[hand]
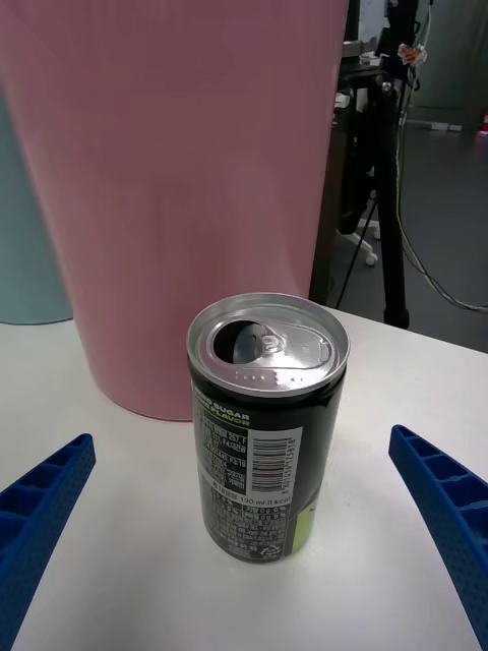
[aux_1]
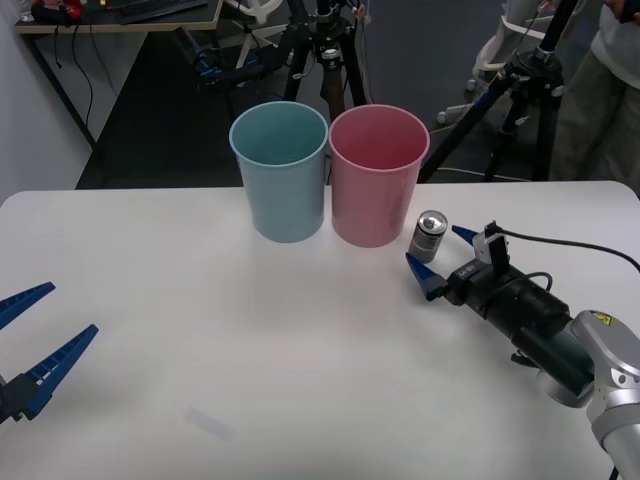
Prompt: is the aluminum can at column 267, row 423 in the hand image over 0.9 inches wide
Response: Yes

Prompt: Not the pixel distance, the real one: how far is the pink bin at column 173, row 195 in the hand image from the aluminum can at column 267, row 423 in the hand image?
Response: 3.6 inches

